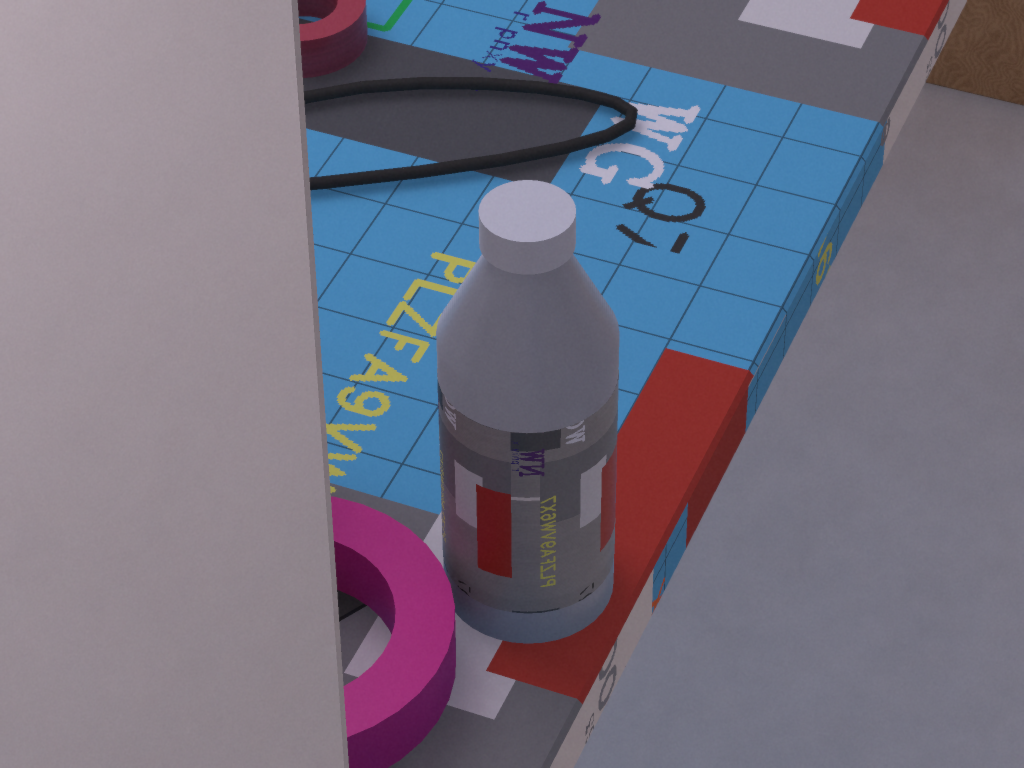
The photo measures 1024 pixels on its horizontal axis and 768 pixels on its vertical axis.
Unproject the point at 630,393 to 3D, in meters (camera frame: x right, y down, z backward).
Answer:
(0.044, 0.004, -1.100)

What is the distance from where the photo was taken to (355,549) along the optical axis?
1006mm

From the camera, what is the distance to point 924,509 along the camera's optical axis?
6.985ft

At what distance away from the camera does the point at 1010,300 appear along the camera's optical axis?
7.525 feet

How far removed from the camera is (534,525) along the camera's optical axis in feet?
3.19

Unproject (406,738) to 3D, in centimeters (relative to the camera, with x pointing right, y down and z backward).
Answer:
(-3.4, 11.5, -96.7)

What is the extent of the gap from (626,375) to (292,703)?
0.37 metres

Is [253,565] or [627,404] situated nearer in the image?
[253,565]

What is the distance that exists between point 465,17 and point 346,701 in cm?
40.9

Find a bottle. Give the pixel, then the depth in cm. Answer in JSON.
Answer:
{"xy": [528, 425], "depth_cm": 94.1}

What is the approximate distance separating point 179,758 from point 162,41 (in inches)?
8.36

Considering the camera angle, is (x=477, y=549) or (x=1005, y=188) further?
(x=1005, y=188)

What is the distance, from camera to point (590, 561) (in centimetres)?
99.5

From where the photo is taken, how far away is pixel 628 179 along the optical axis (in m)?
1.19

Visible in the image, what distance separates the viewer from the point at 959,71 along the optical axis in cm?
247.1

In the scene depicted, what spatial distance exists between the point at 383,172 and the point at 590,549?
25.1 centimetres

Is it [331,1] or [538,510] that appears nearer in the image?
[538,510]

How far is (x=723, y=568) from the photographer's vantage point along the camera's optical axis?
2.09 m
